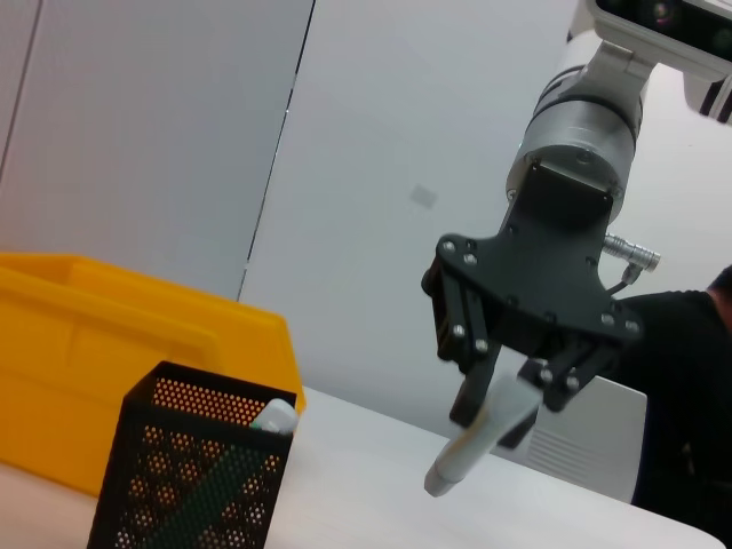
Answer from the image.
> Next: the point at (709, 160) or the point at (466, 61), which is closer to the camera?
point at (466, 61)
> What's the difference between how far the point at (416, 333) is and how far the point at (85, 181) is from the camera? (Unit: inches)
10.6
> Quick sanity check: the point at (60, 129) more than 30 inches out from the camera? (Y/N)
N
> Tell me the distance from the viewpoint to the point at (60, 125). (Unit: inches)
21.9
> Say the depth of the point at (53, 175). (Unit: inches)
22.2
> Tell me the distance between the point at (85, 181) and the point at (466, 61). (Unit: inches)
18.9
